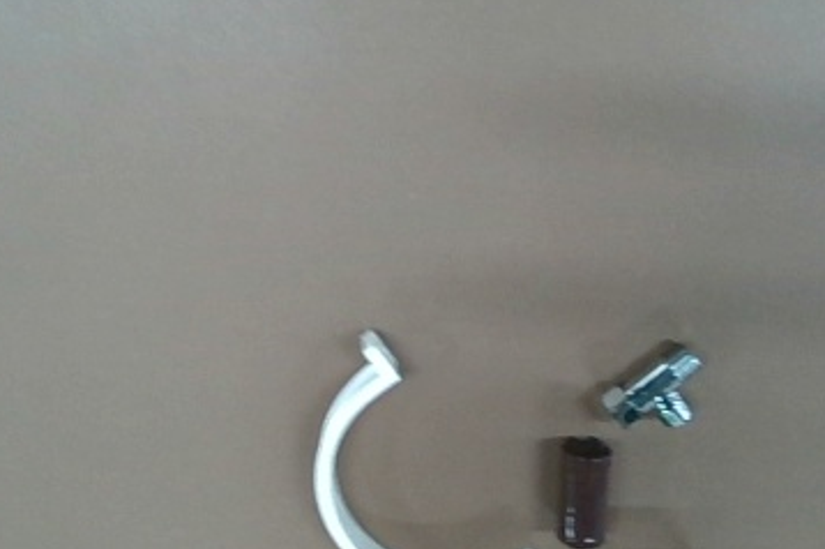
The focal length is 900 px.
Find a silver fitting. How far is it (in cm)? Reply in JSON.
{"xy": [653, 395], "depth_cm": 51.6}
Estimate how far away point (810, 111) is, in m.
0.491
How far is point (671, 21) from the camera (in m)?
0.478
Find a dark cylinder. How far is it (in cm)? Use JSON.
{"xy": [586, 457], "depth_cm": 52.4}
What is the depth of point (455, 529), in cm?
55.9
